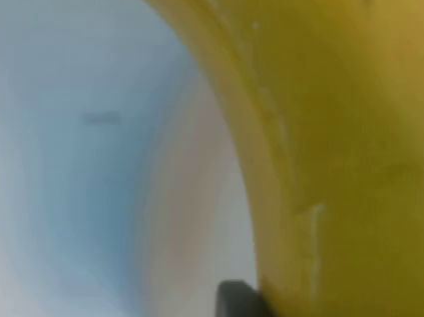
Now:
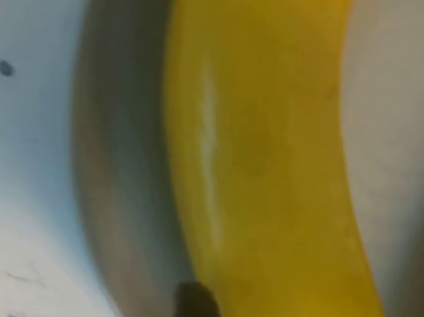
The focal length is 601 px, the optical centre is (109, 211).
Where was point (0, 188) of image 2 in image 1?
[68, 200]
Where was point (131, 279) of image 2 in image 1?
[158, 296]
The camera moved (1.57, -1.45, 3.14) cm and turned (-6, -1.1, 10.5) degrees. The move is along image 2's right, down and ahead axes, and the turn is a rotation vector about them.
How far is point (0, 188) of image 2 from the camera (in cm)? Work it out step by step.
Match in image 1: (68, 200)
Lens distortion: small
Without the rotation = (68, 200) rotated by (6, 1.1, -10.5) degrees = (72, 144)
Shift in x = 72 − 0 = 72 px
Pixels from centre = 72 − 109 = -37 px
Depth = (focal length × move right − pixels from centre × move ahead) ÷ shift = (601 × 1.57 − (-37) × 3.14) ÷ 72 = (943.57 − (-116.18)) ÷ 72 = 1059.75 ÷ 72 = 14.7 cm
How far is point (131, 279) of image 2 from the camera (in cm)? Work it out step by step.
Match in image 1: (158, 296)
Lens distortion: small
Without the rotation = (158, 296) rotated by (6, 1.1, -10.5) degrees = (178, 222)
Shift in y = 222 − 279 = -57 px
Pixels from centre = 222 − 211 = 11 px
Depth = (focal length × move down − pixels from centre × move ahead) ÷ shift = (601 × (-1.45) − 11 × 3.14) ÷ (-57) = (-871.45 − 34.54) ÷ (-57) = -905.99 ÷ (-57) = 15.9 cm
